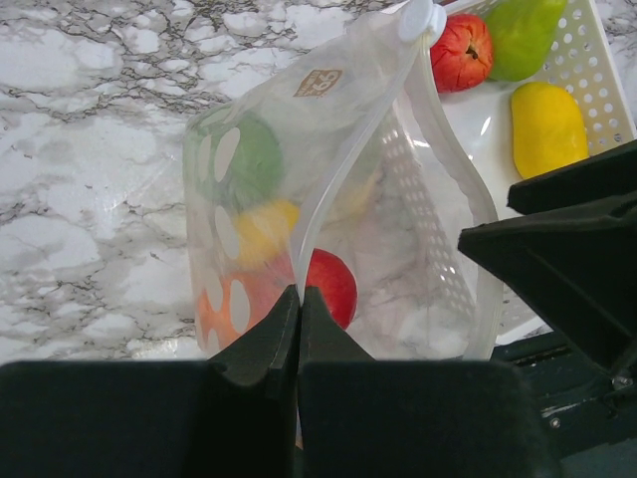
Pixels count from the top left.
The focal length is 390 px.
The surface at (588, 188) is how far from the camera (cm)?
about 17.5 cm

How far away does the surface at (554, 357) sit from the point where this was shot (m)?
about 0.450 m

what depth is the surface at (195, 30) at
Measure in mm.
about 354 mm

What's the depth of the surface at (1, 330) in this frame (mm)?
about 340 mm

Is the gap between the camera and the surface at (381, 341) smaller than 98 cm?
yes

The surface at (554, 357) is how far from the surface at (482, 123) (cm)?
about 28.1 cm

